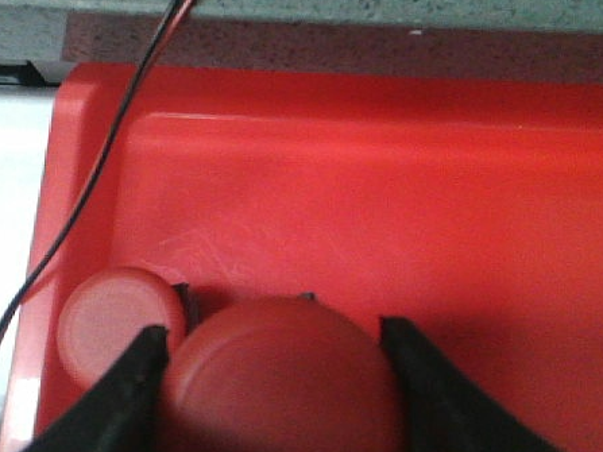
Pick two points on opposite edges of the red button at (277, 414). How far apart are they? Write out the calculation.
Physical size ~ 3.3 cm
Edge pixels: (161, 414), (402, 414)
Size in the image = 402 - 161 = 241 px
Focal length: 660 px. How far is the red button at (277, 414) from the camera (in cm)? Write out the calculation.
Depth = focal length * physical size / size in the image = 660 * 3.3 / 241 = 9.0 cm
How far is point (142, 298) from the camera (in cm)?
20.2
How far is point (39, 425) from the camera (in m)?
0.238
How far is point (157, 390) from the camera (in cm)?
9.4
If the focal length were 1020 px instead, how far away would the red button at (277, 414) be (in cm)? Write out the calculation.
Depth = focal length * physical size / size in the image = 1020 * 3.3 / 241 = 14.0 cm
